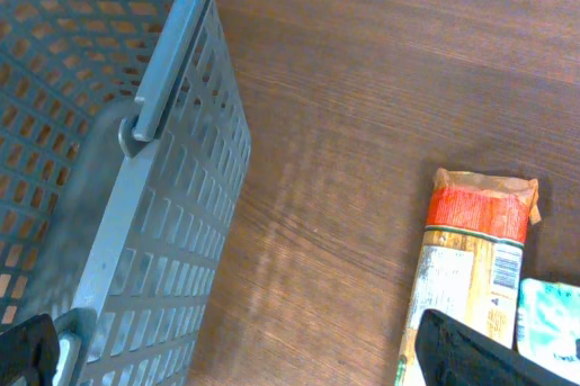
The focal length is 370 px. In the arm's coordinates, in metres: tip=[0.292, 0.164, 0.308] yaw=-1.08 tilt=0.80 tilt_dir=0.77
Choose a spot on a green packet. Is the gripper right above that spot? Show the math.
Green packet: pixel (558, 314)
Where the gripper would land: (321, 322)
Error right in the image ≈ 0.210 m
Error up in the image ≈ 0.007 m
Image right, in the arm's axes = (cos(yaw), sin(yaw)) = (cos(-1.08), sin(-1.08)) = (0.471, -0.882)
Image up, in the arm's axes = (-sin(yaw), cos(yaw)) = (0.882, 0.471)
Move = error right * image right + error up * image up = 0.210 * (0.471, -0.882) + 0.007 * (0.882, 0.471) = (0.105, -0.182) m
New position = tip + move = (0.292, 0.164) + (0.105, -0.182) = (0.397, -0.018) m
Distance to move = sqrt(0.105^2 + (-0.182)^2) = 0.210 m
Lined up (within 0.02 m)? 0.210 >= 0.02, so no
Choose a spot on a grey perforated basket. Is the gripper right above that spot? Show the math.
Grey perforated basket: pixel (37, 224)
Where the gripper would land: (321, 322)
Error right in the image ≈ -0.328 m
Error up in the image ≈ 0.110 m
Image right, in the arm's axes = (cos(yaw), sin(yaw)) = (cos(-1.08), sin(-1.08)) = (0.471, -0.882)
Image up, in the arm's axes = (-sin(yaw), cos(yaw)) = (0.882, 0.471)
Move = error right * image right + error up * image up = -0.328 * (0.471, -0.882) + 0.110 * (0.882, 0.471) = (-0.057, 0.341) m
New position = tip + move = (0.292, 0.164) + (-0.057, 0.341) = (0.235, 0.505) m
Distance to move = sqrt((-0.057)^2 + 0.341^2) = 0.346 m
Lined up (within 0.02 m)? 0.346 >= 0.02, so no
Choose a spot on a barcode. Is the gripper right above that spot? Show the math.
Barcode: pixel (507, 253)
Where the gripper would land: (321, 322)
Error right in the image ≈ 0.173 m
Error up in the image ≈ 0.060 m
Image right, in the arm's axes = (cos(yaw), sin(yaw)) = (cos(-1.08), sin(-1.08)) = (0.471, -0.882)
Image up, in the arm's axes = (-sin(yaw), cos(yaw)) = (0.882, 0.471)
Move = error right * image right + error up * image up = 0.173 * (0.471, -0.882) + 0.060 * (0.882, 0.471) = (0.134, -0.124) m
New position = tip + move = (0.292, 0.164) + (0.134, -0.124) = (0.426, 0.040) m
Distance to move = sqrt(0.134^2 + (-0.124)^2) = 0.183 m
Lined up (within 0.02 m)? 0.183 >= 0.02, so no
